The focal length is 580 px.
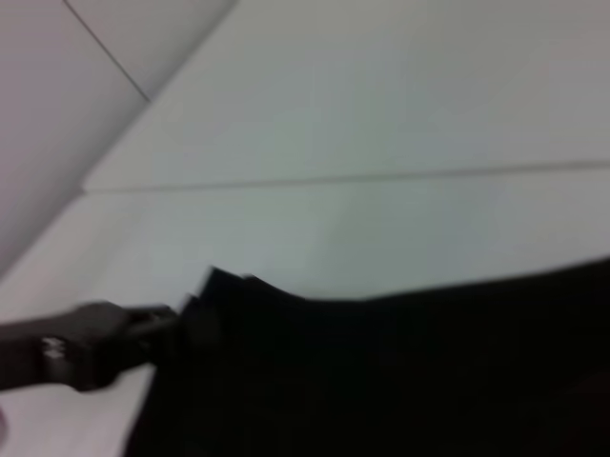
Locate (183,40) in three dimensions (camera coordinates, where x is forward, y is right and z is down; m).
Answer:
(0.869, -0.190, -0.285)

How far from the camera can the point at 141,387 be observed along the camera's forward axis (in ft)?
1.30

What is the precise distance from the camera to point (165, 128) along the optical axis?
717 millimetres

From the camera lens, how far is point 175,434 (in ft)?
1.11

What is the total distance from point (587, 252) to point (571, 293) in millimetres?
29

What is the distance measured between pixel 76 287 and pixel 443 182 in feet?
1.18

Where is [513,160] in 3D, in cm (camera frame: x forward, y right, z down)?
(36.8, 12.8, -4.5)

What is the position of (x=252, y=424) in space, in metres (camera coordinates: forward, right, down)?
(0.317, -0.032, 0.106)

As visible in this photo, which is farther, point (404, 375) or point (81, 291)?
point (81, 291)

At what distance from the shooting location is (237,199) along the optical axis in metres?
0.51

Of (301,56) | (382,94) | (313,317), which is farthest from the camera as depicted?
(301,56)

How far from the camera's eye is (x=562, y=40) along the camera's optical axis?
428mm

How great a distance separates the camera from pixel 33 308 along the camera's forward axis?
1.837 feet

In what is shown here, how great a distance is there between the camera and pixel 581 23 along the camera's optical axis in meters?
0.43

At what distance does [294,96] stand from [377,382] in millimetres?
371

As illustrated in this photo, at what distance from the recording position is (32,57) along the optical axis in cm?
71.6

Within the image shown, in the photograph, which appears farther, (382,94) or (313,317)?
(382,94)

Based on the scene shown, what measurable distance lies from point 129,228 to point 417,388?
1.268 feet

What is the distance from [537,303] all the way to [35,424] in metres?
0.36

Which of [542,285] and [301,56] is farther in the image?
[301,56]

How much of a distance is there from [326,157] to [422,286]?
18.4 cm

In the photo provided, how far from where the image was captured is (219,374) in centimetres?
35.1

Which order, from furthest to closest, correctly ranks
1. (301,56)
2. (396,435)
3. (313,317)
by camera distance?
(301,56), (313,317), (396,435)
